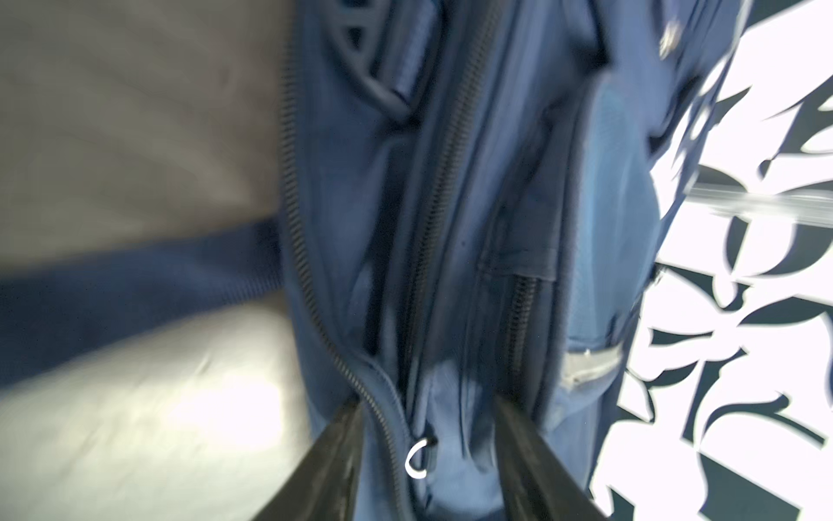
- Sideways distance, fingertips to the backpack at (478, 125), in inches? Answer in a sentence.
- The lateral shift required before the jaws line up with the backpack at (478, 125) is 0.6 in to the right.
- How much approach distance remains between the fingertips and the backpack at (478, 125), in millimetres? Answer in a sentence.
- Depth-wise, along the approach, the backpack at (478, 125) lies in front of the fingers by 25 mm.
